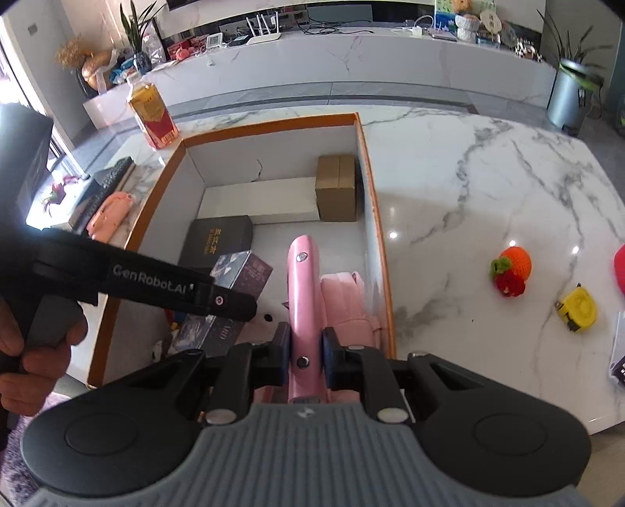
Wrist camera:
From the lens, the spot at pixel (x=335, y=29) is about 1293 mm away.
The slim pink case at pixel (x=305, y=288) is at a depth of 144 mm.
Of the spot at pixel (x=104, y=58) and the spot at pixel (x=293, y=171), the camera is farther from the spot at pixel (x=104, y=58).
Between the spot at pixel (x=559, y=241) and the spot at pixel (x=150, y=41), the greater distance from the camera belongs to the spot at pixel (x=150, y=41).
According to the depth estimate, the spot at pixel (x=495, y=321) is 254 mm from the camera.
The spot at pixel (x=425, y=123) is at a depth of 455 mm.
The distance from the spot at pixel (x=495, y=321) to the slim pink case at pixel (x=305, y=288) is 229 mm.
